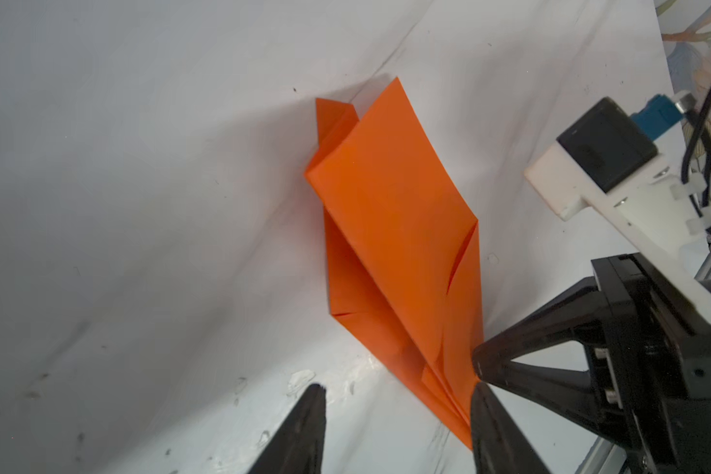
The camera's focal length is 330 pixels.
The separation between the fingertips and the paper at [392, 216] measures 0.09m.
